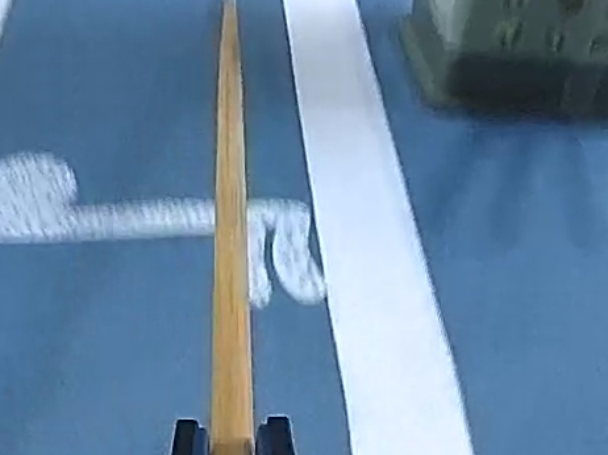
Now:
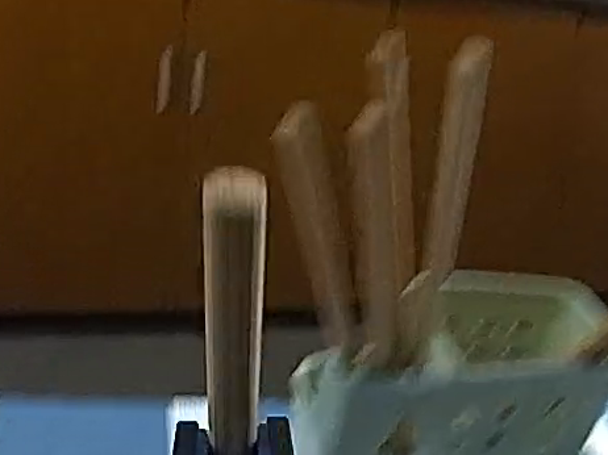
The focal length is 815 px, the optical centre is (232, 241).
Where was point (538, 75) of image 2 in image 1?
out of view
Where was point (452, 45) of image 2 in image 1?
out of view
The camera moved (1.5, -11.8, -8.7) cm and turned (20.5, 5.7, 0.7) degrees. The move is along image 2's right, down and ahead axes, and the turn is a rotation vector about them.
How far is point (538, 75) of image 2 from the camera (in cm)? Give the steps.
Same point in image 1: out of view, so can't triangulate
Depth by eye ≈ 152.9 cm
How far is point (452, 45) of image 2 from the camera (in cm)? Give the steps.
Same point in image 1: out of view, so can't triangulate
Depth by eye ≈ 146.7 cm
